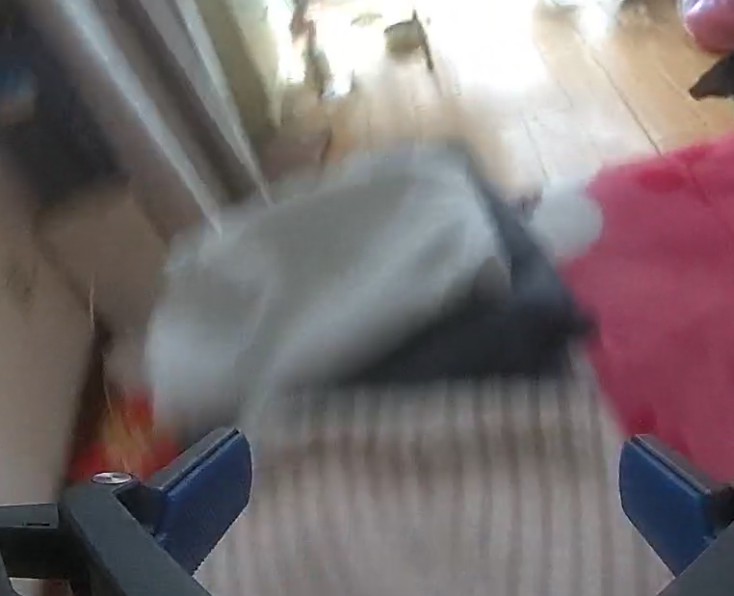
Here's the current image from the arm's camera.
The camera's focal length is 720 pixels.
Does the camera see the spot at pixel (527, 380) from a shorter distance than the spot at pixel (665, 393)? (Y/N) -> Y.
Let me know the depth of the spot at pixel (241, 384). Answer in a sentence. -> In camera coordinates, the spot at pixel (241, 384) has a depth of 0.370 metres.
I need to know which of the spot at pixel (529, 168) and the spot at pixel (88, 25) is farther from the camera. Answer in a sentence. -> Out of the spot at pixel (529, 168) and the spot at pixel (88, 25), the one further from the camera is the spot at pixel (529, 168).
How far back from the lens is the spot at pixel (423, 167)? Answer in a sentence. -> The range from the camera to the spot at pixel (423, 167) is 0.456 metres.
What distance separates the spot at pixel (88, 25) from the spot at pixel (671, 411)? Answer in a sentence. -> The spot at pixel (88, 25) and the spot at pixel (671, 411) are 1.135 metres apart.
